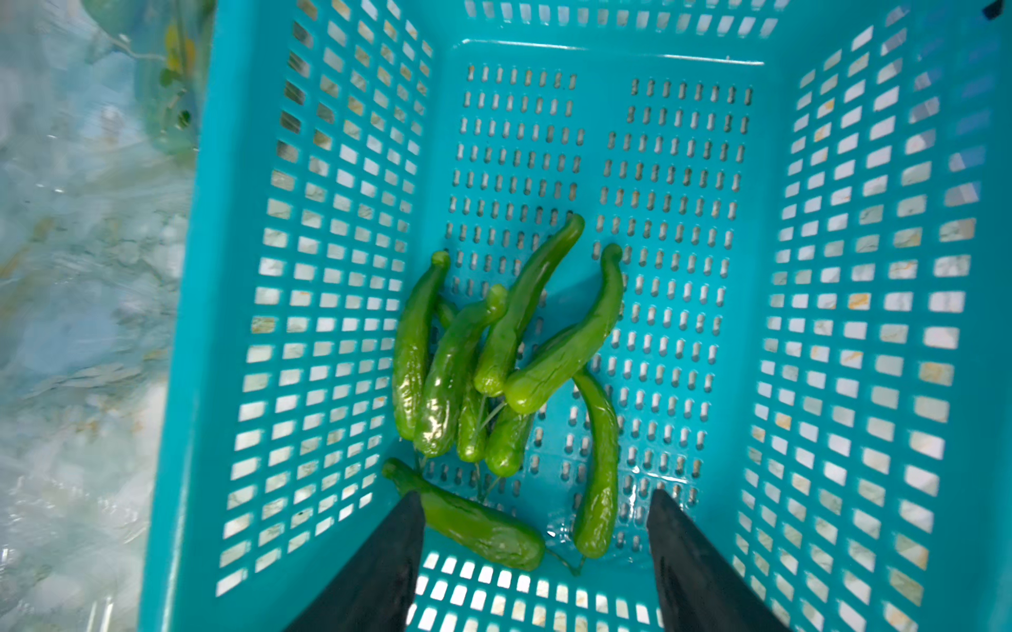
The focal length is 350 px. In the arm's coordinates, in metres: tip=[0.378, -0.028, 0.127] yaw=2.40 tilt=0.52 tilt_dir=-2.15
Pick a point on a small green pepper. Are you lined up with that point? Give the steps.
Small green pepper: at (532, 385)
Where the gripper would land: (542, 414)
Offset right in the image ≈ -0.003 m
Offset up in the image ≈ 0.021 m
Image right, in the arm's axes = (cos(yaw), sin(yaw)) = (cos(2.40), sin(2.40)) = (-0.737, 0.675)
Image up, in the arm's axes = (-sin(yaw), cos(yaw)) = (-0.675, -0.737)
Move = offset right · image right + offset up · image up = -0.003 · (-0.737, 0.675) + 0.021 · (-0.675, -0.737) = (-0.012, -0.018) m
New position = tip + move = (0.378, -0.028) + (-0.012, -0.018) = (0.366, -0.046) m
Length of the move = √((-0.012)² + (-0.018)²) = 0.022 m
Lined up (within 0.02 m)? 0.022 ≥ 0.02, so no
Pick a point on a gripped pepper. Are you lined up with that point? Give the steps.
Gripped pepper: at (448, 380)
Where the gripper would land: (542, 414)
Offset right in the image ≈ -0.045 m
Offset up in the image ≈ 0.022 m
Image right, in the arm's axes = (cos(yaw), sin(yaw)) = (cos(2.40), sin(2.40)) = (-0.737, 0.675)
Image up, in the arm's axes = (-sin(yaw), cos(yaw)) = (-0.675, -0.737)
Move = offset right · image right + offset up · image up = -0.045 · (-0.737, 0.675) + 0.022 · (-0.675, -0.737) = (0.018, -0.047) m
New position = tip + move = (0.378, -0.028) + (0.018, -0.047) = (0.396, -0.075) m
Length of the move = √(0.018² + (-0.047)²) = 0.050 m
Lined up (within 0.02 m)? 0.050 ≥ 0.02, so no
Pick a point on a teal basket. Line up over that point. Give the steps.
Teal basket: at (778, 143)
Where the gripper would land: (542, 414)
Offset right in the image ≈ 0.127 m
Offset up in the image ≈ 0.142 m
Image right, in the arm's axes = (cos(yaw), sin(yaw)) = (cos(2.40), sin(2.40)) = (-0.737, 0.675)
Image up, in the arm's axes = (-sin(yaw), cos(yaw)) = (-0.675, -0.737)
Move = offset right · image right + offset up · image up = 0.127 · (-0.737, 0.675) + 0.142 · (-0.675, -0.737) = (-0.189, -0.019) m
New position = tip + move = (0.378, -0.028) + (-0.189, -0.019) = (0.189, -0.047) m
Length of the move = √((-0.189)² + (-0.019)²) = 0.190 m
Lined up already (within 0.02 m)? 0.190 ≥ 0.02, so no
